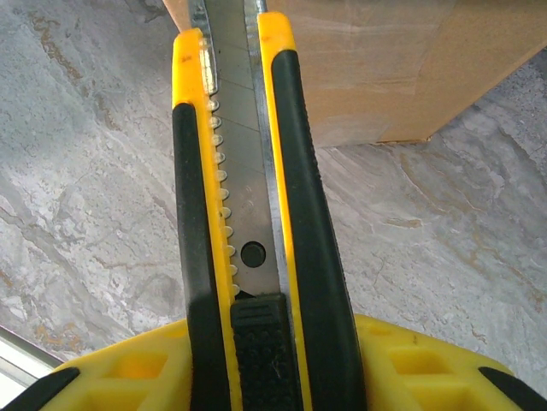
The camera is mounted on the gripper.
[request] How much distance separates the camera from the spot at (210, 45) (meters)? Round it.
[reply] about 0.08 meters
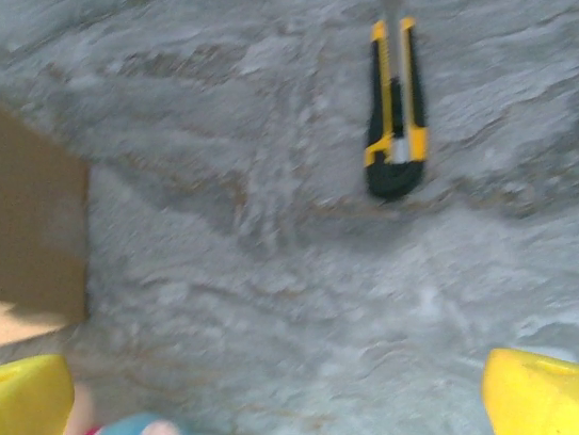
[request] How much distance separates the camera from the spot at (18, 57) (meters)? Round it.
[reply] about 0.41 meters
